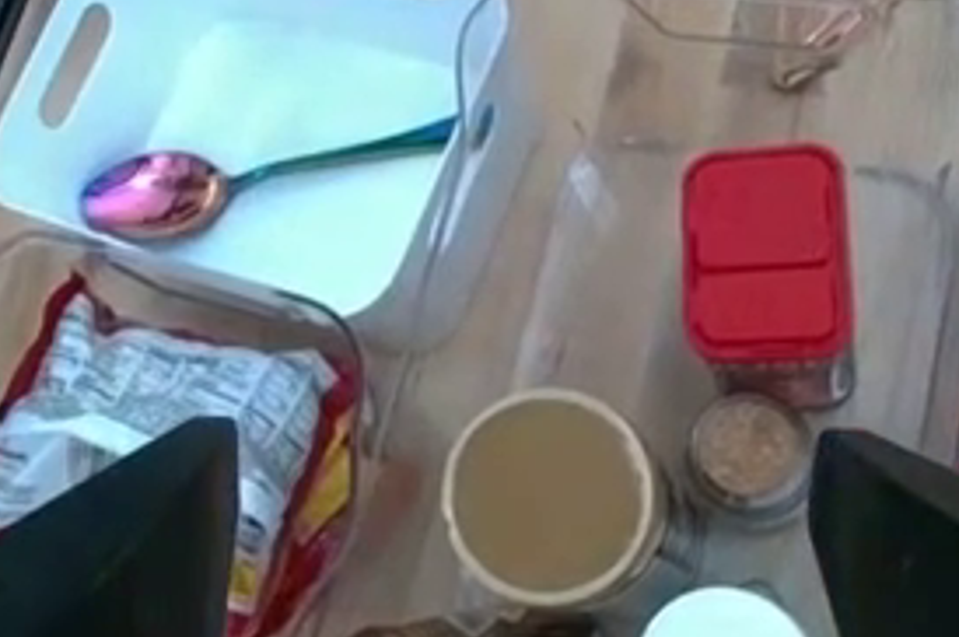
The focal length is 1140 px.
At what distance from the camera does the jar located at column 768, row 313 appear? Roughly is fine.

0.33 m

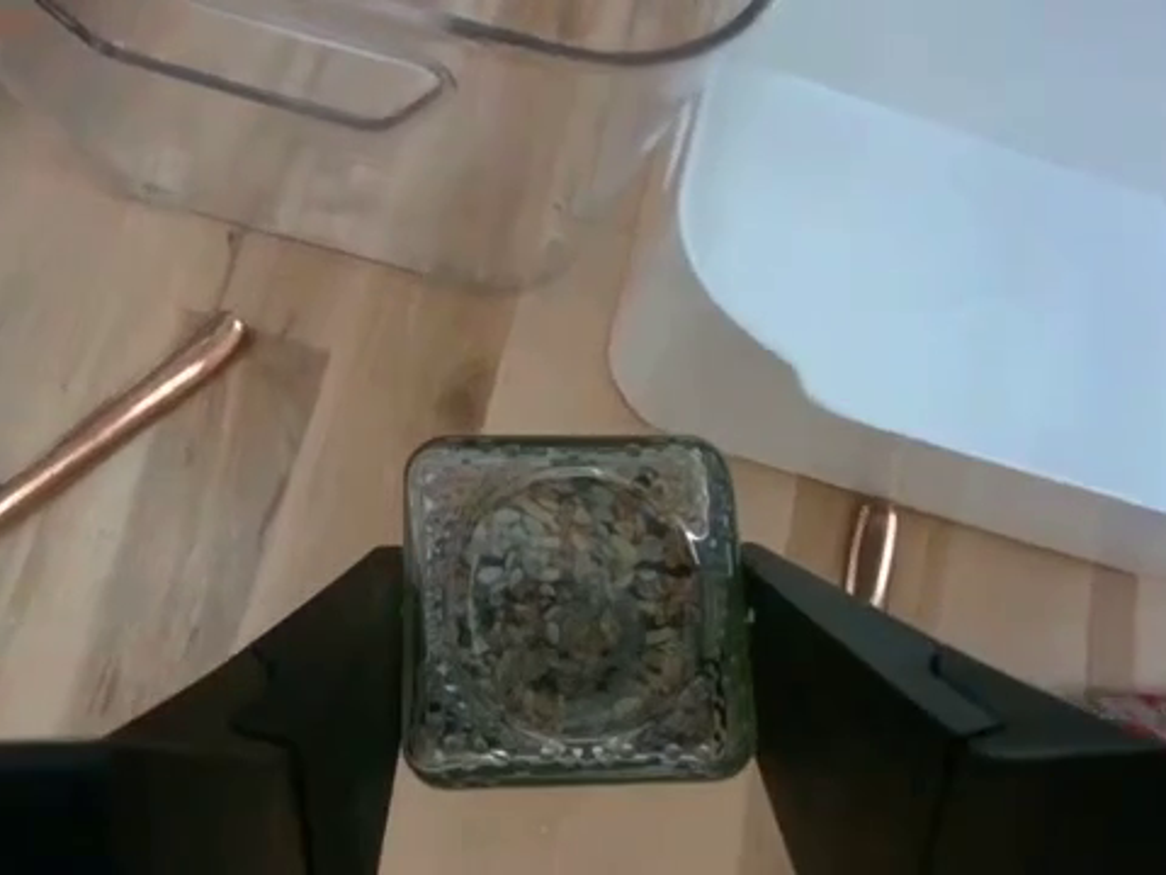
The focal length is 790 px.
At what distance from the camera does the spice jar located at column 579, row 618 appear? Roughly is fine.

0.09 m

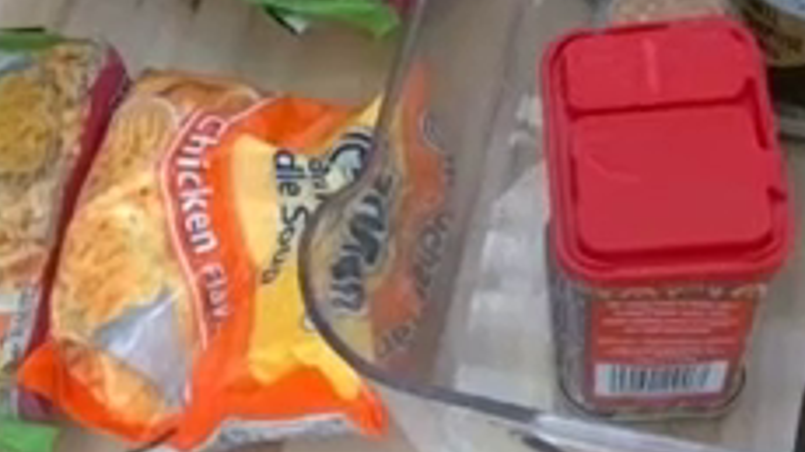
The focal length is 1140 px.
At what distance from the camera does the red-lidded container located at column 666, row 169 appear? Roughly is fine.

0.24 m

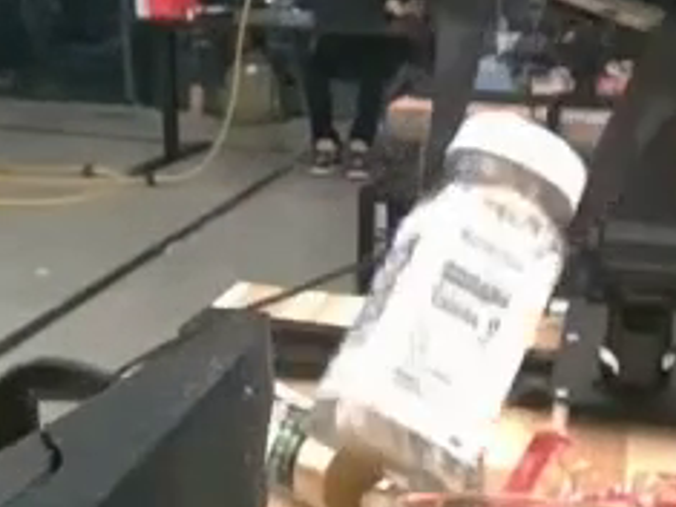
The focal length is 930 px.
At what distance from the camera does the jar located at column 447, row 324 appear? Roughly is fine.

0.26 m

